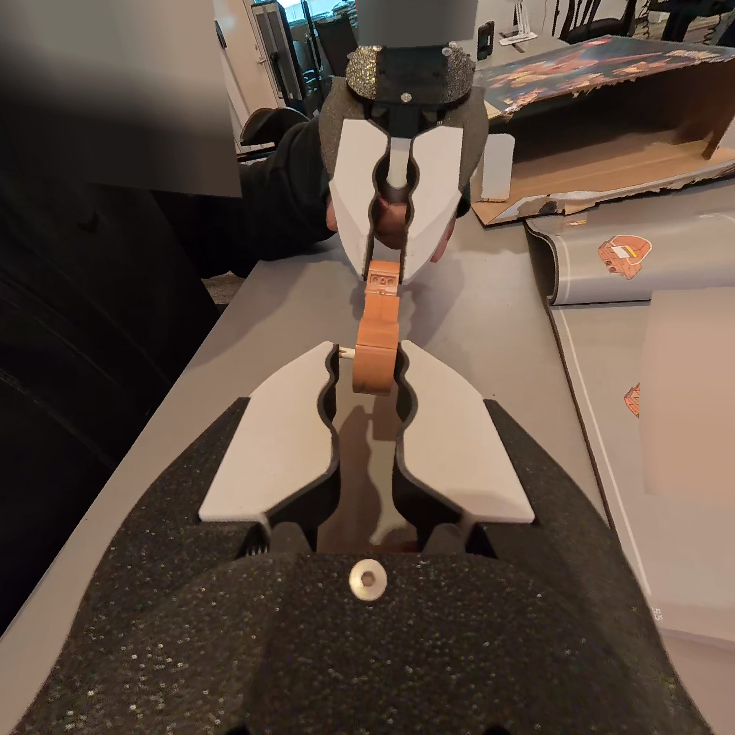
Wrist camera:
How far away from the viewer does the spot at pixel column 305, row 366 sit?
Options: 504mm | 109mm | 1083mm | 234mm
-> 109mm
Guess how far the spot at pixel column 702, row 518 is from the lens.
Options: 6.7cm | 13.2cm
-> 13.2cm
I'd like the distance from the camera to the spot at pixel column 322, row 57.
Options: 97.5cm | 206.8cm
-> 206.8cm
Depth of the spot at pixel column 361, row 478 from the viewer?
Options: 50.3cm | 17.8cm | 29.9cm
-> 17.8cm
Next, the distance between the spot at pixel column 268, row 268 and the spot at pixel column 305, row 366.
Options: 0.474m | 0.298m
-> 0.298m
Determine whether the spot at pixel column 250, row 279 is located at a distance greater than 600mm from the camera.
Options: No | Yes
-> No
